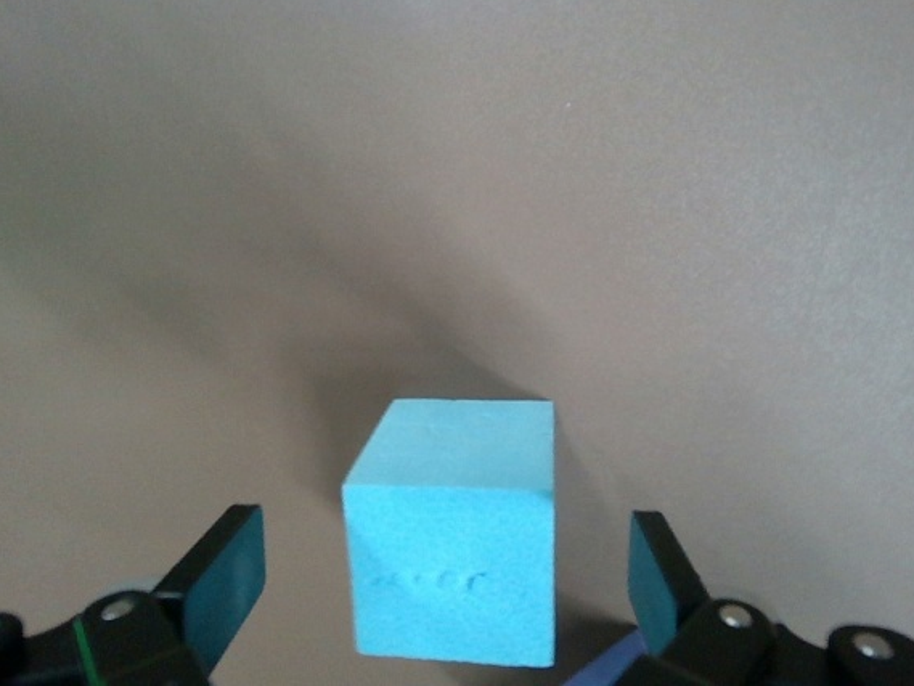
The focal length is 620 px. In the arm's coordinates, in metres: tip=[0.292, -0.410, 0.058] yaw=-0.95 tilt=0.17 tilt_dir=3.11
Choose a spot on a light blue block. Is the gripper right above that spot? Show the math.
Light blue block: pixel (455, 529)
Going straight down, the gripper lands at: (451, 530)
Error right in the picture ≈ 0.001 m
Error up in the picture ≈ 0.001 m
Picture right, in the arm's axes = (cos(yaw), sin(yaw)) = (cos(-0.95), sin(-0.95)) = (0.582, -0.813)
Picture up, in the arm's axes = (-sin(yaw), cos(yaw)) = (0.813, 0.582)
Move = error right × picture right + error up × picture up = 0.001 × (0.582, -0.813) + 0.001 × (0.813, 0.582) = (0.001, 0.000) m
Target = tip + move = (0.292, -0.410) + (0.001, 0.000) = (0.293, -0.410) m
Length of the move = √(0.001² + 0.000²) = 0.001 m
Lined up (within 0.02 m)? 0.001 < 0.02, so yes
